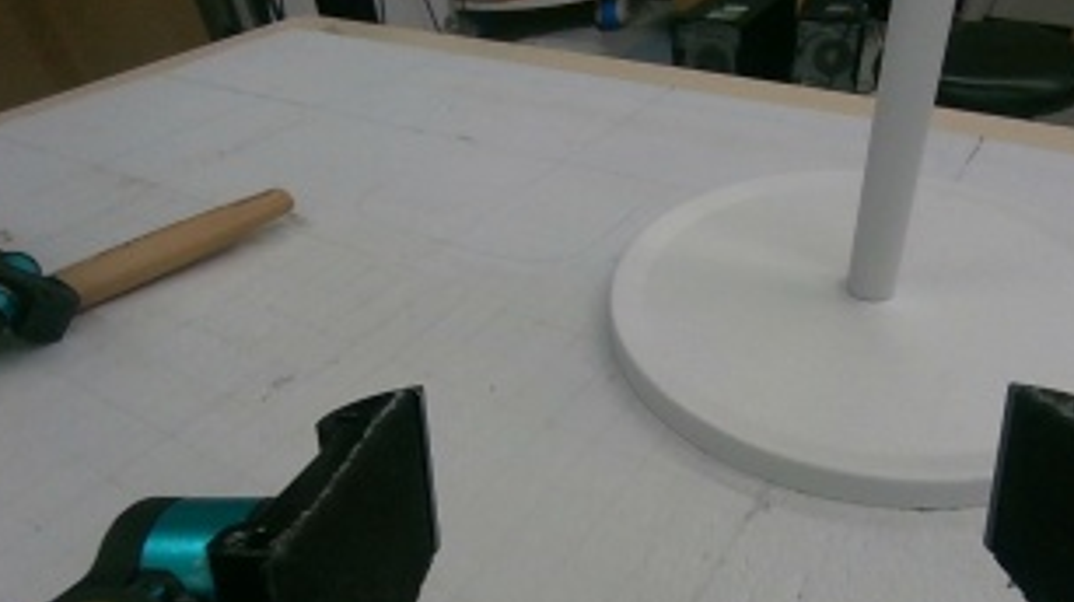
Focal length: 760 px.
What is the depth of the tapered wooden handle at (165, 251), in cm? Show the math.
True span ≈ 10.3 cm
Endpoints: (75, 289), (291, 199)
Span in the image = √((291 - 75)² + (289 - 199)²) = 234 px
Distance from the camera = focal length × true span / span in the image = 760 × 10.3 / 234 = 33.5 cm
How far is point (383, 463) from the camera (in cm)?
8.6
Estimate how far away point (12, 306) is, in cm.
30.4
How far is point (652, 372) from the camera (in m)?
0.267
